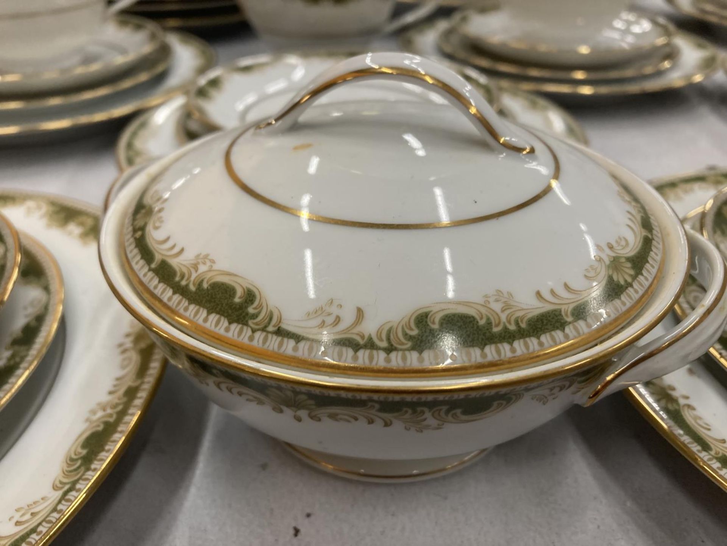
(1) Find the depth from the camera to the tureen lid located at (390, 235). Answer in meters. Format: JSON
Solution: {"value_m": 0.185}
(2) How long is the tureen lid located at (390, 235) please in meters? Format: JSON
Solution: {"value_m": 0.122}
